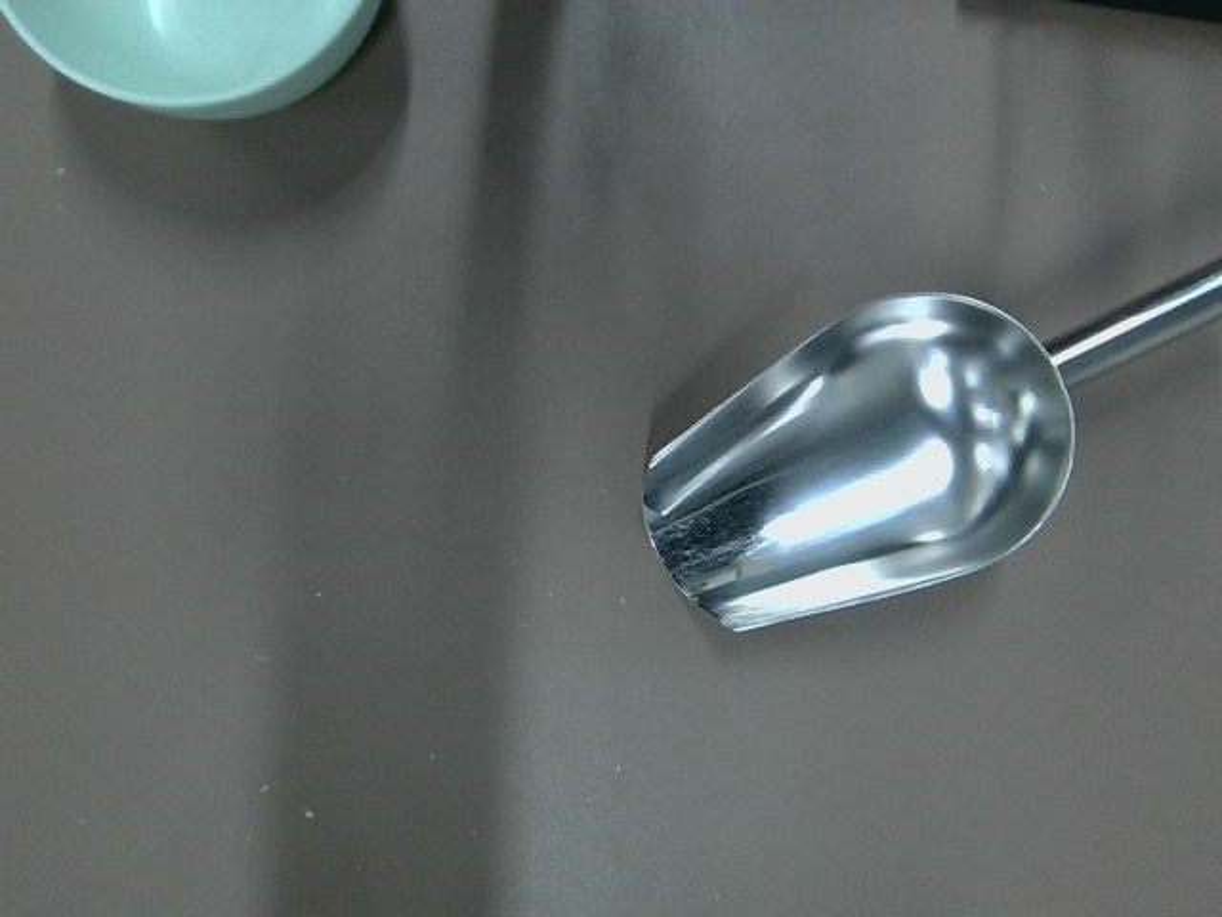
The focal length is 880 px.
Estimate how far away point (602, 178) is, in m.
0.334
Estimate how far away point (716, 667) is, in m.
0.334
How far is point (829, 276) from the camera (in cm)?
33.4
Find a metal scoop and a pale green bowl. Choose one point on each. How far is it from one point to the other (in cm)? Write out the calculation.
Metal scoop: at (892, 457), depth ~ 30.8 cm
Pale green bowl: at (193, 58), depth ~ 33.0 cm
Offset across the image ~ 29.5 cm
Depth offset = 33.0 - 30.8 = 2.2 cm
Straight-line distance = sqrt(offset across the image**2 + depth offset**2) = sqrt(29.5**2 + 2.2**2) = 29.6 cm
